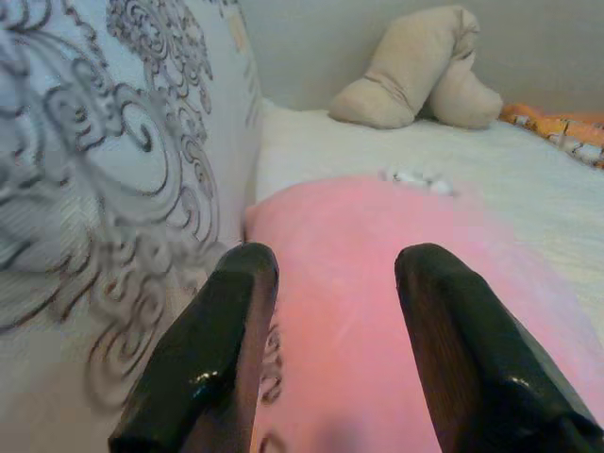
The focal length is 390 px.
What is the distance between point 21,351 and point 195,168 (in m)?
0.147

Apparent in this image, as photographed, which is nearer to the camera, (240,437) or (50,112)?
(240,437)

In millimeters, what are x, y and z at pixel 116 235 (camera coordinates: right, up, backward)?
(-67, -2, -133)

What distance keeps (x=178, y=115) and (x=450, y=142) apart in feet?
2.750

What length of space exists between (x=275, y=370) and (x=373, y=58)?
102.8 centimetres

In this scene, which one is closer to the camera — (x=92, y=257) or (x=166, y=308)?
(x=92, y=257)

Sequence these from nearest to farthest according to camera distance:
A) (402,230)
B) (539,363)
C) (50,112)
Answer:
(539,363) < (50,112) < (402,230)

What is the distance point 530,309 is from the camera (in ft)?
0.696

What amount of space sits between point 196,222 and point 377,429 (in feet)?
0.429

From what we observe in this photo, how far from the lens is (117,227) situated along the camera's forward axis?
13.4cm

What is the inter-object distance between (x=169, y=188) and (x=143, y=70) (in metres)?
0.062

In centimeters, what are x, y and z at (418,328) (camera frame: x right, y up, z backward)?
(2.5, -2.3, -8.8)

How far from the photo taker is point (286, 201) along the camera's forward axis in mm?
331

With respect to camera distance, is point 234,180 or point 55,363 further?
point 234,180

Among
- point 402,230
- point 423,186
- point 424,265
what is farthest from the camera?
point 423,186

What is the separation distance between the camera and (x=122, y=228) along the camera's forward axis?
0.137m

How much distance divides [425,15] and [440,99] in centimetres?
21.4

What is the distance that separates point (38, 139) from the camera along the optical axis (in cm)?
10.8

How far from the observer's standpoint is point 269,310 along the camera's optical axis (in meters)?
0.093

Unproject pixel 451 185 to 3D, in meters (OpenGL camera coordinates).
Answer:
(0.141, 0.042, -0.377)

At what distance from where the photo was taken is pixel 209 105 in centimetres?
29.2

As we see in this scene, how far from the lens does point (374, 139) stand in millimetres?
894

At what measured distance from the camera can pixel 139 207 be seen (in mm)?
151
